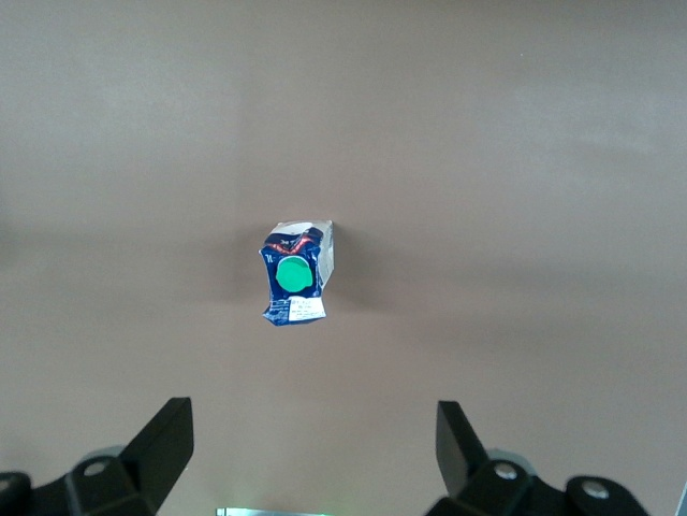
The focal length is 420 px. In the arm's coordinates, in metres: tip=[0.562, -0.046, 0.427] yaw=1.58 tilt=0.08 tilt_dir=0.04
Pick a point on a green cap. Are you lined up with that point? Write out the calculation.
Green cap: at (294, 274)
Spot straight below the gripper: (334, 242)
Offset right in the image ≈ -0.035 m
Offset up in the image ≈ 0.001 m
Image right, in the arm's axes = (cos(yaw), sin(yaw)) = (cos(1.58), sin(1.58)) = (-0.009, 1.000)
Image up, in the arm's axes = (-sin(yaw), cos(yaw)) = (-1.000, -0.009)
Move = offset right × image right + offset up × image up = -0.035 × (-0.009, 1.000) + 0.001 × (-1.000, -0.009) = (-0.001, -0.035) m
New position = tip + move = (0.562, -0.046) + (-0.001, -0.035) = (0.561, -0.081) m
Distance to move = √((-0.001)² + (-0.035)²) = 0.035 m
Lined up (within 0.02 m)? 0.035 ≥ 0.02, so no
